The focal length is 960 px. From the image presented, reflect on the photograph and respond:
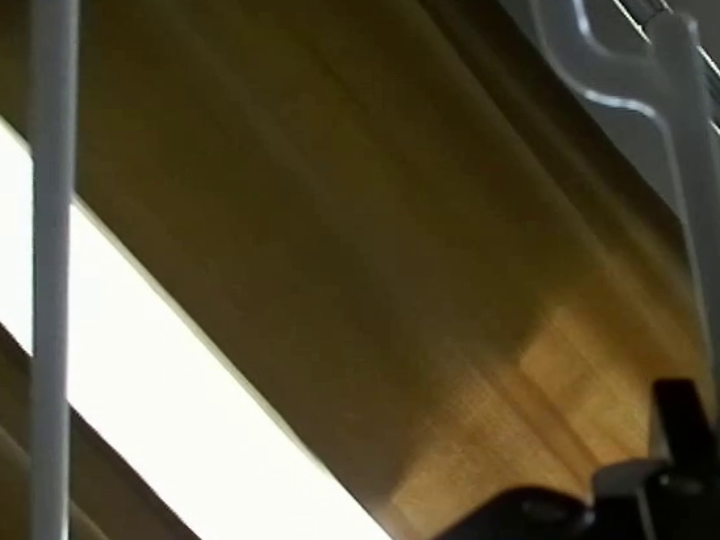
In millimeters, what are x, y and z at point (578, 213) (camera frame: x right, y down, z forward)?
(378, -100, 1643)

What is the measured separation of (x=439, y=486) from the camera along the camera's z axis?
4.305 ft

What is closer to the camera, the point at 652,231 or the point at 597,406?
the point at 597,406

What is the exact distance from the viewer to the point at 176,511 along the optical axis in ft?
3.84

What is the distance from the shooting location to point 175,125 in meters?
1.39

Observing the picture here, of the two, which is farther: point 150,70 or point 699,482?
point 150,70

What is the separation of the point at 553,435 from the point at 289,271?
1.527 feet

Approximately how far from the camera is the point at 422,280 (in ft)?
4.75

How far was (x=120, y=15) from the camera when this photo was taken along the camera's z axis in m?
1.40

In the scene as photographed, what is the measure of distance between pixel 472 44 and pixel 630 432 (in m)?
0.74

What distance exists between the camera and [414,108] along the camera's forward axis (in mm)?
1634

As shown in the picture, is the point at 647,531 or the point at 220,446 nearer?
the point at 647,531

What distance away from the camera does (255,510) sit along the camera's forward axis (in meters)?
1.22

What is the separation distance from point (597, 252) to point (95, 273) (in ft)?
2.59

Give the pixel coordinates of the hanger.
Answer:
(704,205)

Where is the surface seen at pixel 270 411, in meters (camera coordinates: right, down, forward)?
(-0.111, 0.183, 1.268)

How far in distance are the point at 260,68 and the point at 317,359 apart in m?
0.47

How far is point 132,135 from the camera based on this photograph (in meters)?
1.36
